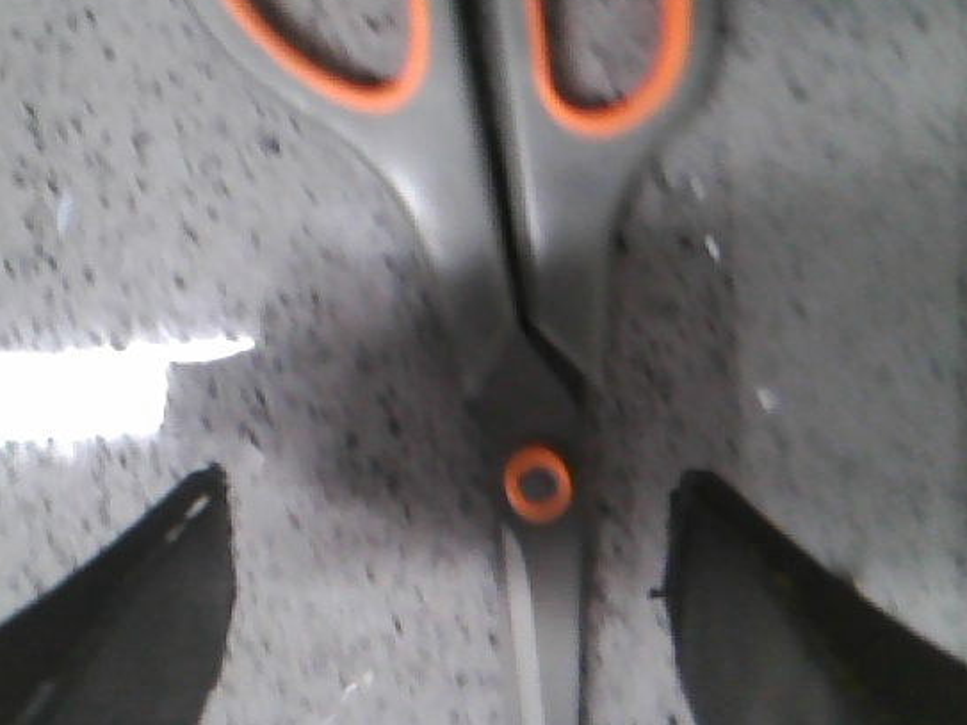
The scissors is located 4.8 centimetres from the end effector's fingertips.
